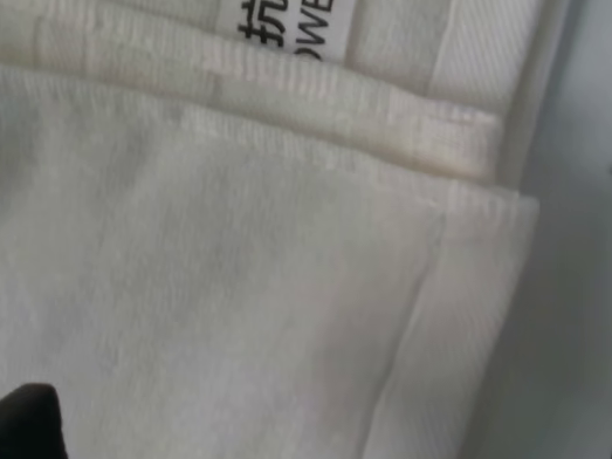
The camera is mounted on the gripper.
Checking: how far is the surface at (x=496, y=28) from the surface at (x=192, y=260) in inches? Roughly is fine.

3 inches

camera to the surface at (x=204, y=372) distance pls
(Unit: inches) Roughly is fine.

7 inches

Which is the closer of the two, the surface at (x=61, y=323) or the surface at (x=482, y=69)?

The surface at (x=482, y=69)

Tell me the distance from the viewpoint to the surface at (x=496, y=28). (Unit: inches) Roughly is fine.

6 inches

